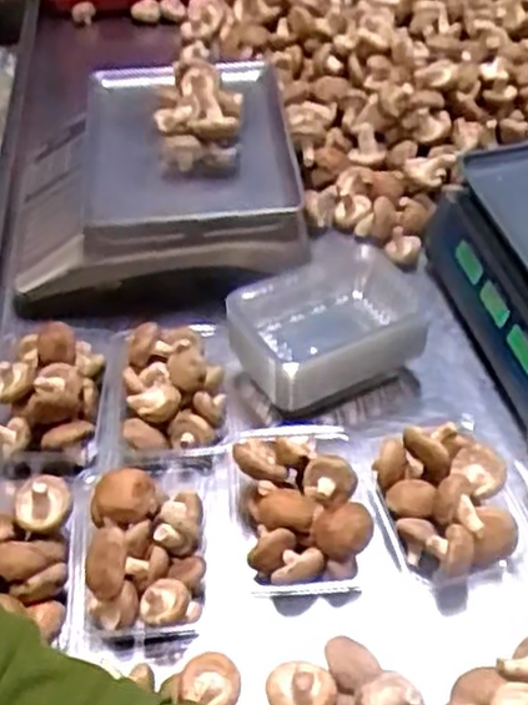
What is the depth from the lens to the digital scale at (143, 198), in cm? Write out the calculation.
Edge pixels: (27, 181), (301, 181)
Physical size across the line of sight ~ 33.5 cm
Size in pixels = 301 - 27 = 274 px
Focal length ~ 870 px
Depth = focal length * physical size / size in pixels = 870 * 33.5 / 274 = 106.4 cm
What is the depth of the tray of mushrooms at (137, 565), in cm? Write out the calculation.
Edge pixels: (142, 469), (142, 641)
Physical size across the line of sight ~ 15.1 cm
Size in pixels = 641 - 469 = 172 px
Depth = focal length * physical size / size in pixels = 870 * 15.1 / 172 = 76.4 cm
